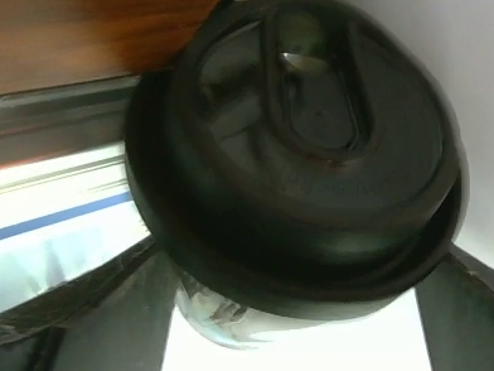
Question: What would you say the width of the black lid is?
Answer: 7.4 centimetres

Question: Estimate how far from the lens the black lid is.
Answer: 10.3 centimetres

